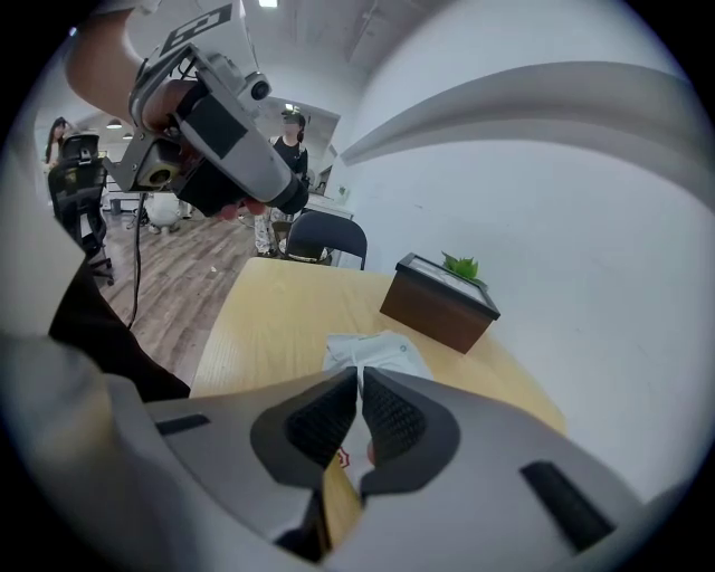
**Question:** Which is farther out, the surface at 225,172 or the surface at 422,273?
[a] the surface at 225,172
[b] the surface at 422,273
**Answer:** b

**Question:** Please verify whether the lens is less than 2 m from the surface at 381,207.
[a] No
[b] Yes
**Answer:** b

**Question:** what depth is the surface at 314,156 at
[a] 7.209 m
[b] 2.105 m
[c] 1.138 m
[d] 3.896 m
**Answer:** d

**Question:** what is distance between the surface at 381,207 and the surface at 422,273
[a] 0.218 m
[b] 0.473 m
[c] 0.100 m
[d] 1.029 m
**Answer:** d

